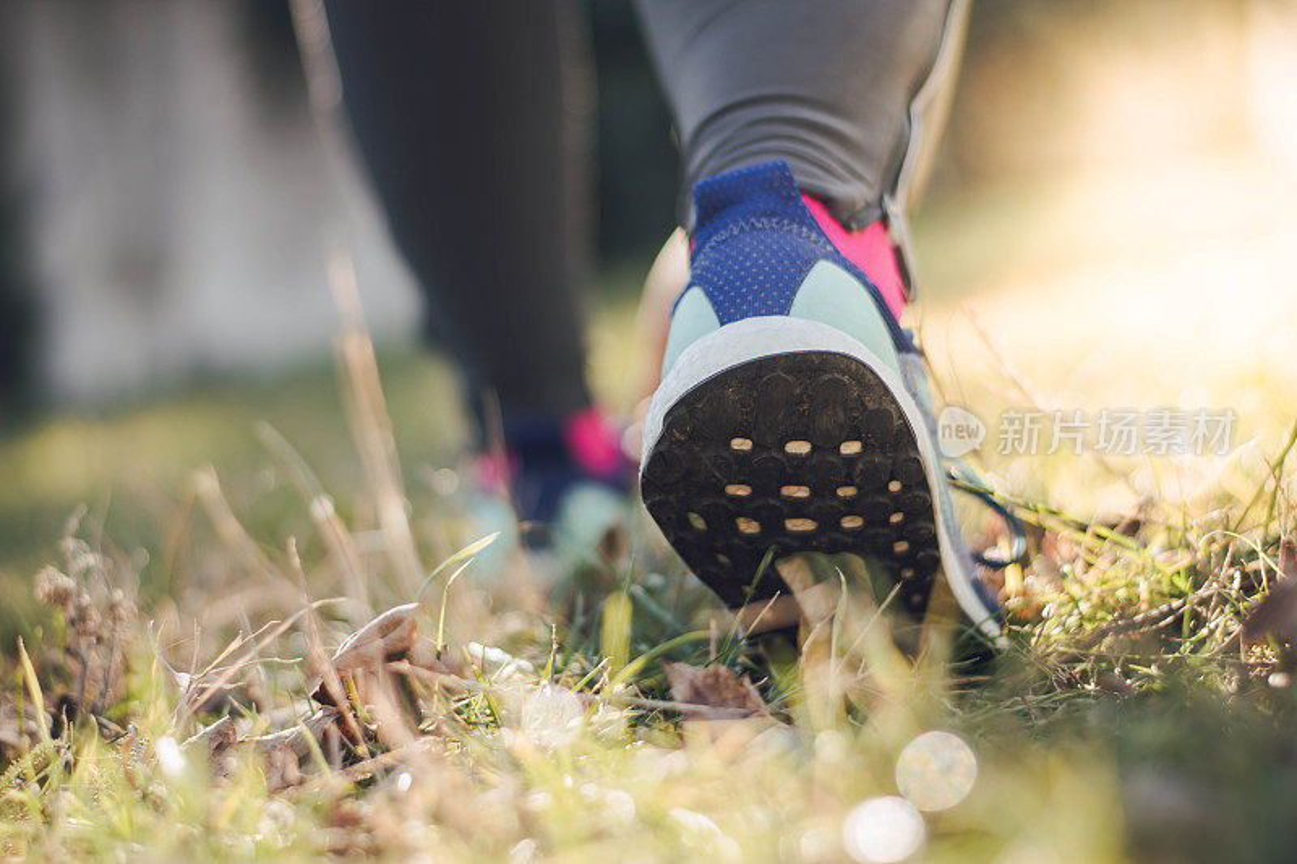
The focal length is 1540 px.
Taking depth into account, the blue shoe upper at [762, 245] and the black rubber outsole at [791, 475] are 3.0in apart.
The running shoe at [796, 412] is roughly 3.5in across.
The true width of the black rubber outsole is 3.2in.
